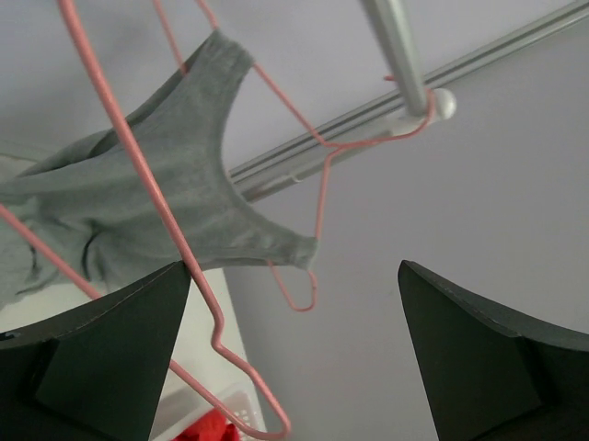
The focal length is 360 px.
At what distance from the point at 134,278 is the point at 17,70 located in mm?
280

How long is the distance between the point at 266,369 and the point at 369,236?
39.7 cm

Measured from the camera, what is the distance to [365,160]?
770 millimetres

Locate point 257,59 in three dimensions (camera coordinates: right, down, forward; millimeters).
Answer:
(-55, -233, 501)

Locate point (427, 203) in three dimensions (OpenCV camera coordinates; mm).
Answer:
(259, -45, 714)

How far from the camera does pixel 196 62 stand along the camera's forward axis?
1.154 feet

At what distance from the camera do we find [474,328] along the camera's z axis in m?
0.09

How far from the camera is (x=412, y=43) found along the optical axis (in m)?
0.23

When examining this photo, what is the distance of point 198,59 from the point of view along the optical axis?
349 millimetres

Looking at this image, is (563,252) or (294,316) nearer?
(563,252)

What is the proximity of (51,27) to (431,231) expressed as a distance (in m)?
0.65

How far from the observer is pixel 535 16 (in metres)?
0.61

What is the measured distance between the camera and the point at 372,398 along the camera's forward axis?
0.74m

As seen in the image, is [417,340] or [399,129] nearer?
[417,340]

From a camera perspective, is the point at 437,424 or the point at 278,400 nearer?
the point at 437,424

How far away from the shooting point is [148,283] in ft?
0.37

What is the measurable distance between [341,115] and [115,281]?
537 mm
